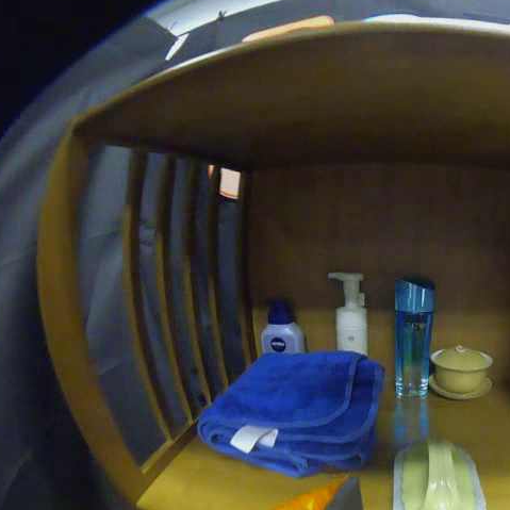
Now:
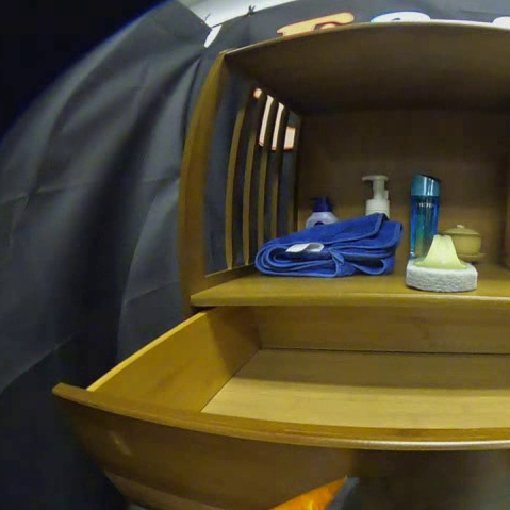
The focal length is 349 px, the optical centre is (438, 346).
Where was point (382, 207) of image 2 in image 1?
[357, 320]
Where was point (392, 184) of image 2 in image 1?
[369, 282]
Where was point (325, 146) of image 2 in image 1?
[278, 218]
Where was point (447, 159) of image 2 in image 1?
[445, 241]
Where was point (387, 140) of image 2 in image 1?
[362, 212]
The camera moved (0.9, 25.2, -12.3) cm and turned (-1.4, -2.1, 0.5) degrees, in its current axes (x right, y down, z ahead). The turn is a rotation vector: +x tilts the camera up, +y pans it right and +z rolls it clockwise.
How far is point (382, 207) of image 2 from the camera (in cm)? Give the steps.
Match in image 1: (357, 320)
Lens distortion: too large to triangulate
Depth ≈ 62.1 cm
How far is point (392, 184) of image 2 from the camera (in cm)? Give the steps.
Match in image 1: (369, 282)
Lens distortion: too large to triangulate
Depth ≈ 63.8 cm
